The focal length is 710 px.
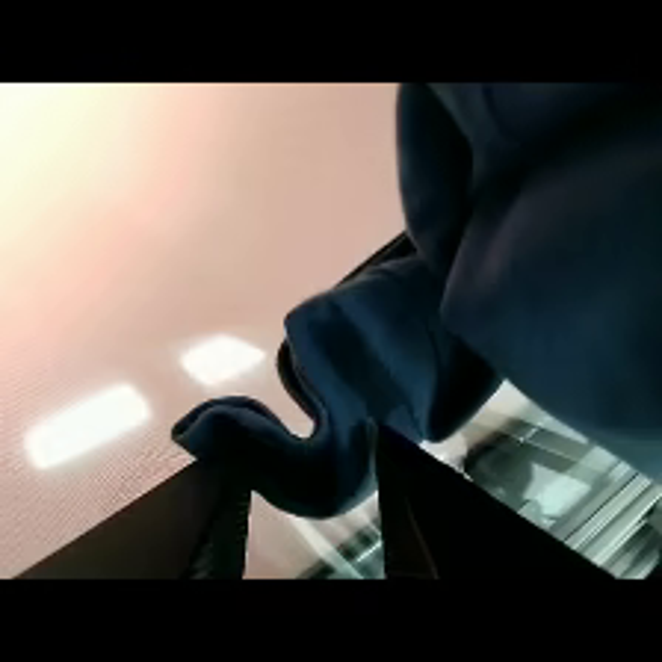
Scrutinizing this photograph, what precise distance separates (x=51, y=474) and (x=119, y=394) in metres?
0.029

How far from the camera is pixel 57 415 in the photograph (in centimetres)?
18.5

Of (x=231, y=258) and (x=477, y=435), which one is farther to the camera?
(x=477, y=435)

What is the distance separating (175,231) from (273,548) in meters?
0.150

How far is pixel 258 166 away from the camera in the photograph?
0.184 meters

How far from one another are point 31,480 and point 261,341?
76mm

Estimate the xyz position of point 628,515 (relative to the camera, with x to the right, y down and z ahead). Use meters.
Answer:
(0.204, 0.111, 0.454)

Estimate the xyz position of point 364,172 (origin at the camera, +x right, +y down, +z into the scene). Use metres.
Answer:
(0.017, -0.050, 0.209)

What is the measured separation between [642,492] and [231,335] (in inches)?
14.37

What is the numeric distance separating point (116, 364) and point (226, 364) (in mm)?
36

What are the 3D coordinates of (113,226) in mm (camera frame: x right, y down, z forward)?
(-46, -28, 168)

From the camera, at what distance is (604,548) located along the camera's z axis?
44.1 centimetres

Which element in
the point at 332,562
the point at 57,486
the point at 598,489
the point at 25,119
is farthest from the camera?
the point at 598,489

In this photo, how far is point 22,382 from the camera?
6.84 inches

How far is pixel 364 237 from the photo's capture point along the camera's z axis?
223 millimetres

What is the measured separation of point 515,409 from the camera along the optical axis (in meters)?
0.346

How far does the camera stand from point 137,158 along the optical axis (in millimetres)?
163

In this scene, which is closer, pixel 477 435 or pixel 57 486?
pixel 57 486

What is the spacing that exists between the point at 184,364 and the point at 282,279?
0.038m

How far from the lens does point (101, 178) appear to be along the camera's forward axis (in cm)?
16.0

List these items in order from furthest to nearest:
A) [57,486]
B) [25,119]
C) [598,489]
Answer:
[598,489]
[57,486]
[25,119]

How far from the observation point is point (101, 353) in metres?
0.184
